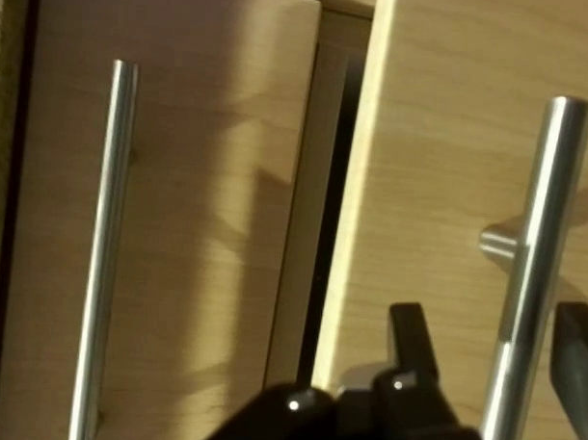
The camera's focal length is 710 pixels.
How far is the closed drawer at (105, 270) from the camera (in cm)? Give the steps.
Real size: about 12.1 cm
Edge pixels: (12, 259), (276, 290)
Size in pixels = sqrt((276 - 12)^2 + (290 - 259)^2) = 266 px
Distance from the camera = focal length * real size / size in pixels = 710 * 12.1 / 266 = 32.3 cm
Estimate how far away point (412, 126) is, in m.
0.200
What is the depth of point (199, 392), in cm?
35.0
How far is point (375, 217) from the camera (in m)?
0.202
